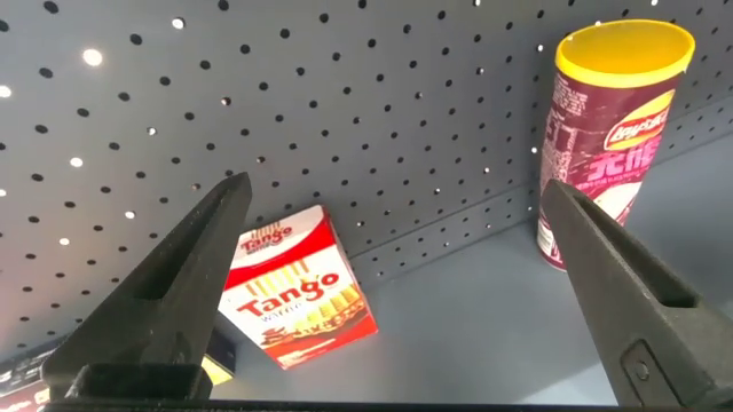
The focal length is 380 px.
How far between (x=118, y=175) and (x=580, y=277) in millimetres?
269

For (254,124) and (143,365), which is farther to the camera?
(254,124)

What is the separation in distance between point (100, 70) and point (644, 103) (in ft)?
1.05

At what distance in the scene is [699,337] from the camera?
0.235 feet

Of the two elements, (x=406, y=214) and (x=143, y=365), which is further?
(x=406, y=214)

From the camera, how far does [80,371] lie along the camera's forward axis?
6.4cm

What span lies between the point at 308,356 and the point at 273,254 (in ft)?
0.44

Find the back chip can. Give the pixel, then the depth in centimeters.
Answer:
(614, 136), 24.9 centimeters

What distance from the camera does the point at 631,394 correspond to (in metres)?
0.09

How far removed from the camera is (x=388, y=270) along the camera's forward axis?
0.39m

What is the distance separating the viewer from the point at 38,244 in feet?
0.85

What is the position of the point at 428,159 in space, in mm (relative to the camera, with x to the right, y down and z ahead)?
(54, -43, 324)

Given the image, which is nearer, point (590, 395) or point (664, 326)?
point (664, 326)

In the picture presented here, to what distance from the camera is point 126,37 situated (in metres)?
0.20

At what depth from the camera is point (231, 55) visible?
22.4 cm

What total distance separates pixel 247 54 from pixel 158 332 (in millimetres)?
197

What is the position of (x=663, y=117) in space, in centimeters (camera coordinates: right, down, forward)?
(19.9, -6.2, 24.9)

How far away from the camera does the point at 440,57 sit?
10.52 inches
